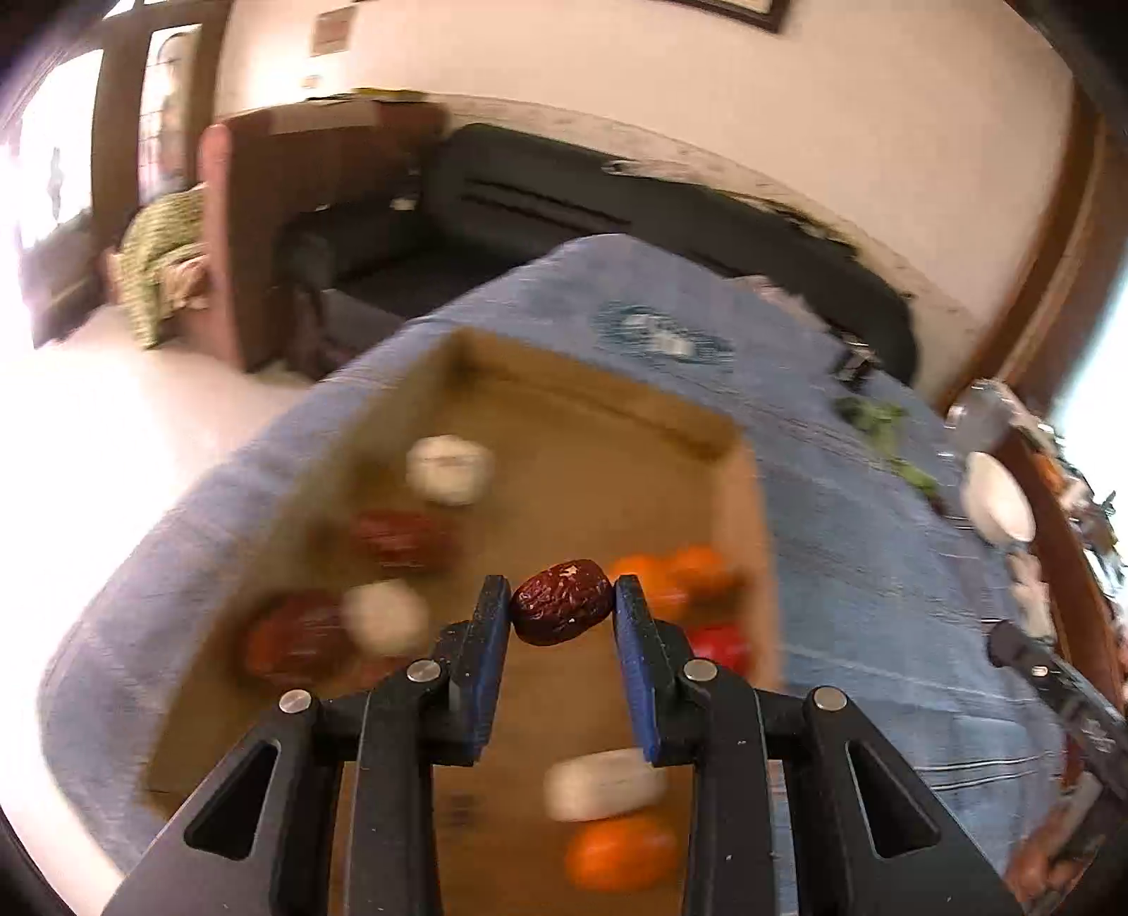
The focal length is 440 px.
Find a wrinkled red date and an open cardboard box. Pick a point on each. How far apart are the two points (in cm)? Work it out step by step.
Wrinkled red date: at (562, 611), depth ≈ 10.5 cm
Open cardboard box: at (741, 493), depth ≈ 23.7 cm
Offset across the image ≈ 10.7 cm
Depth offset = 23.7 − 10.5 = 13.2 cm
Total distance = √(offset across the image² + depth offset²) = √(10.7² + 13.2²) = 17.0 cm
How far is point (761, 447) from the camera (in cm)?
32.1
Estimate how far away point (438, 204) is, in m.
1.250
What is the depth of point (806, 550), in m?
0.262
